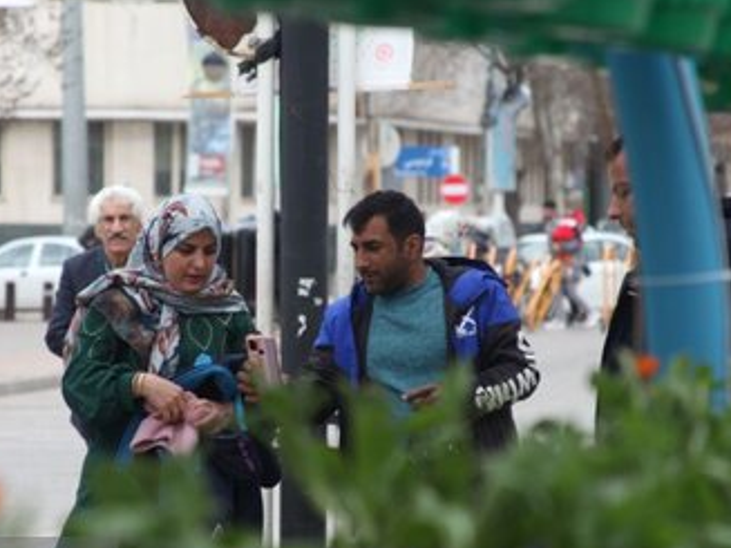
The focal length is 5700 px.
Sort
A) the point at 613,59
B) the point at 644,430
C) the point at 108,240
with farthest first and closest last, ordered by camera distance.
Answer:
the point at 108,240
the point at 613,59
the point at 644,430

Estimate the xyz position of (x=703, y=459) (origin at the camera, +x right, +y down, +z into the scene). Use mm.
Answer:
(419, 230, 7072)

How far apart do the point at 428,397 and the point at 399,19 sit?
8142mm

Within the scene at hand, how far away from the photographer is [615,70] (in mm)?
8059

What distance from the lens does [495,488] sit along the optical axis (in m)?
6.21

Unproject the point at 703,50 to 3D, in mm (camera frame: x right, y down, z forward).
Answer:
(438, -290, 7395)

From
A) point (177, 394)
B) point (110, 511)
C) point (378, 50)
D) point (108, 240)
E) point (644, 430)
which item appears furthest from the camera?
point (378, 50)

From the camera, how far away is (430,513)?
19.9 ft

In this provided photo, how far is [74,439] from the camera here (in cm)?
4179

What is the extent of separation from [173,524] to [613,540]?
62cm

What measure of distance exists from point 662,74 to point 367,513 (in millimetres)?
2057

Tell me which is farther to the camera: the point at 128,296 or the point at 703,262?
the point at 128,296

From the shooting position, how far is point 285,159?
698 inches

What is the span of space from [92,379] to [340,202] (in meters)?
15.7

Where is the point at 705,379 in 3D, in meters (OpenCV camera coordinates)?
(0.47, 0.14, 7.85)

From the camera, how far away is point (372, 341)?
1509 centimetres

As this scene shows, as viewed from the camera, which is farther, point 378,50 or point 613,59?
point 378,50

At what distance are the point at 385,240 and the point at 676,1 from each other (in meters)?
7.81

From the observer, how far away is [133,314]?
1580 centimetres

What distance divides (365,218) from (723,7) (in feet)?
25.3

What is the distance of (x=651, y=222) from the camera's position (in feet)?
27.5

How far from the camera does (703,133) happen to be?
27.3ft

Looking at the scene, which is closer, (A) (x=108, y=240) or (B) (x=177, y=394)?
(B) (x=177, y=394)
